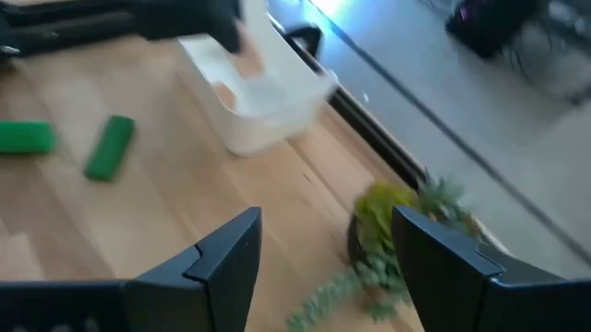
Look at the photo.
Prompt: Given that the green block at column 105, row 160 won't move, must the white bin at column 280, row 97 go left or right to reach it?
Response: left

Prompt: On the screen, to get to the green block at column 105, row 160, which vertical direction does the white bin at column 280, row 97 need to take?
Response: down

